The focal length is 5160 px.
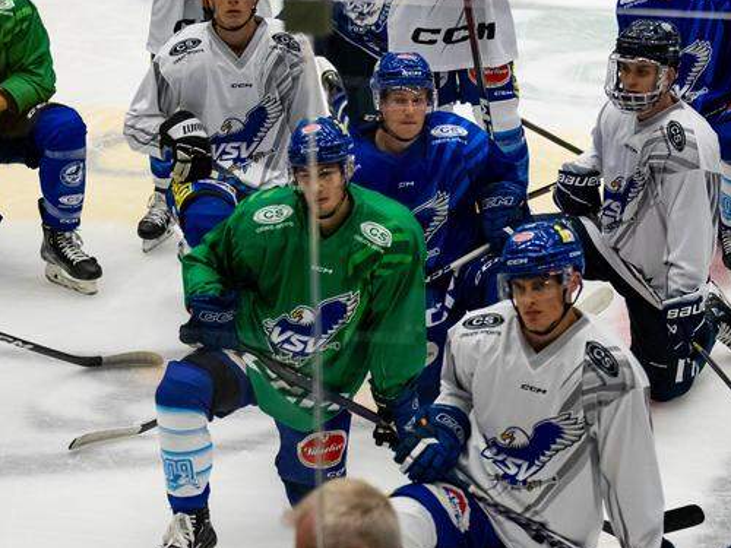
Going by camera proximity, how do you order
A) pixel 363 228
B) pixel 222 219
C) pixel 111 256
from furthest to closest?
pixel 111 256, pixel 222 219, pixel 363 228

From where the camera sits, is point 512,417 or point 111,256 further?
point 111,256

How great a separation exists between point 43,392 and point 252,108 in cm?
81

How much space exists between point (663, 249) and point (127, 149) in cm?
224

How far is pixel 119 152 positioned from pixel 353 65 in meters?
4.80

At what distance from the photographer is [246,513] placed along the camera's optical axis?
869cm

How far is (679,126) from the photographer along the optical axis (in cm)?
1110

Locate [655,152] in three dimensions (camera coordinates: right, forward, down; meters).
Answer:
(0.63, 11.12, -0.26)

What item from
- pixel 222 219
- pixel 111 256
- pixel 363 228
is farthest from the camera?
pixel 111 256

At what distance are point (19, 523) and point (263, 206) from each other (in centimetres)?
116

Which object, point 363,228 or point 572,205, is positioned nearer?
point 363,228

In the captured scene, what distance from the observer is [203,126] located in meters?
11.7

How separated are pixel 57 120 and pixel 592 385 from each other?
13.3 feet

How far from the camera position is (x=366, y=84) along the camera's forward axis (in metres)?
9.09

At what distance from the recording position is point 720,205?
453 inches

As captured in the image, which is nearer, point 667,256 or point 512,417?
point 512,417

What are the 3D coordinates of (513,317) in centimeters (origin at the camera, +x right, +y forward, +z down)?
(25, 878, 7)

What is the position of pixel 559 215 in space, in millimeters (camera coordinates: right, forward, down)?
(405, 10777, -122)

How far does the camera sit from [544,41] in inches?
459

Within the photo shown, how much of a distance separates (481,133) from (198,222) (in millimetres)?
653

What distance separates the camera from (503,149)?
12.8 metres

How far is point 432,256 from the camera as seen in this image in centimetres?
1060

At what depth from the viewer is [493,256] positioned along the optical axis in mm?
10623
